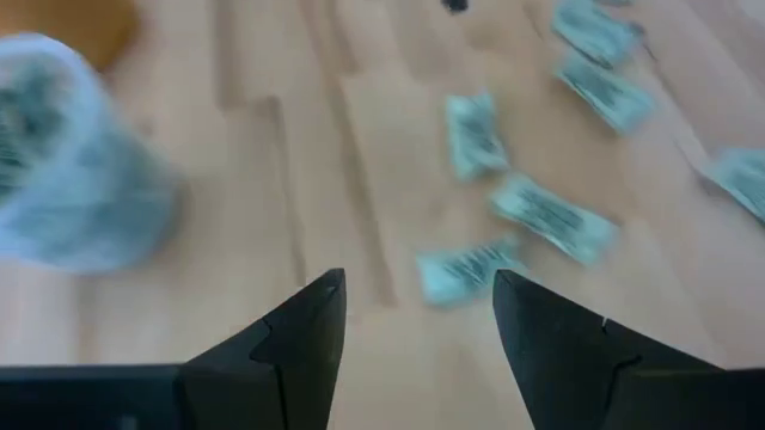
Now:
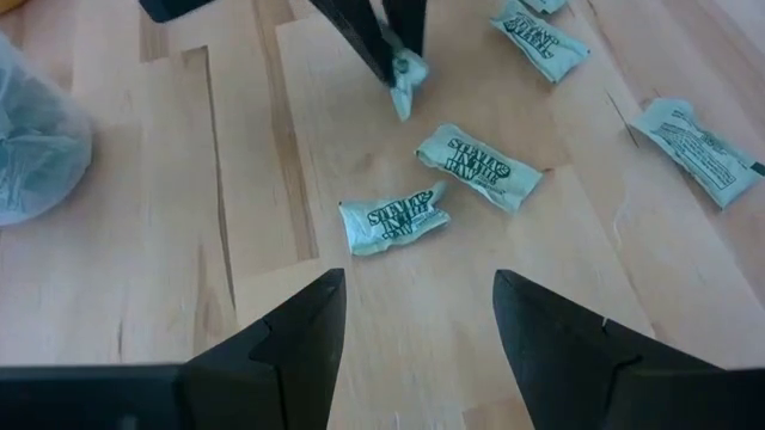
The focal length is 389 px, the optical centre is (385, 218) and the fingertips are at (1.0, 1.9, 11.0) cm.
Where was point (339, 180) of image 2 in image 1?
[413, 231]
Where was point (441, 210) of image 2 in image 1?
[517, 261]
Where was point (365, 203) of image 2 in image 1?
[440, 254]
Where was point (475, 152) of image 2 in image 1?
[546, 203]
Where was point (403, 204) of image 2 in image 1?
[478, 255]
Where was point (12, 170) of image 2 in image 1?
[102, 223]
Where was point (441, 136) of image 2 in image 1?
[512, 187]
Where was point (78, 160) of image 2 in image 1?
[161, 211]
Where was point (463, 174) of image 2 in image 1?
[537, 226]
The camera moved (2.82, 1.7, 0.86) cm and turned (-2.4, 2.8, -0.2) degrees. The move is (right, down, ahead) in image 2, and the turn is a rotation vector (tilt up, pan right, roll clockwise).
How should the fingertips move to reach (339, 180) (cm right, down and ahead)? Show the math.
Match in image 1: (413, 231)
Lens distortion: small
With the camera's turn undone = (413, 231) rotated by (2.4, -2.8, 0.2) degrees = (394, 215)
Shift in x = 394 − 339 = 55 px
Pixels from centre = 394 − 385 = 9 px
Depth = (focal length × move right − pixels from centre × move ahead) / shift = (389 × 2.82 − 9 × 0.86) / 55 = (1096.98 − 7.74) / 55 = 1089.24 / 55 = 19.8 cm
Right of the camera = (x − centre x) × depth / focal length = (339 − 385) × 19.8 / 389 = -2.3 cm
Down from the camera = (y − centre y) × depth / focal length = (180 − 218) × 19.8 / 389 = -1.9 cm
Offset = (right, down, depth) − fingertips = (-2.3, -1.9, 19.8) − (1.0, 1.9, 11.0) = (-3.3, -3.8, 8.8) cm
If I closed now, would that point be between the fingertips? no
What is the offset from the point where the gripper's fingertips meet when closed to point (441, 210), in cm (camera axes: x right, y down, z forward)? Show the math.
Match in image 1: (517, 261)
Lens distortion: small
With the camera's turn undone = (517, 261) rotated by (2.4, -2.8, 0.2) degrees = (496, 244)
Shift in x = 496 − 441 = 55 px
Pixels from centre = 496 − 385 = 111 px
Depth = (focal length × move right − pixels from centre × move ahead) / shift = (389 × 2.82 − 111 × 0.86) / 55 = (1096.98 − 95.46) / 55 = 1001.52 / 55 = 18.2 cm
Right of the camera = (x − centre x) × depth / focal length = (441 − 385) × 18.2 / 389 = 2.6 cm
Down from the camera = (y − centre y) × depth / focal length = (210 − 218) × 18.2 / 389 = -0.4 cm
Offset = (right, down, depth) − fingertips = (2.6, -0.4, 18.2) − (1.0, 1.9, 11.0) = (1.6, -2.3, 7.2) cm
If I closed now, would that point be between the fingertips? no
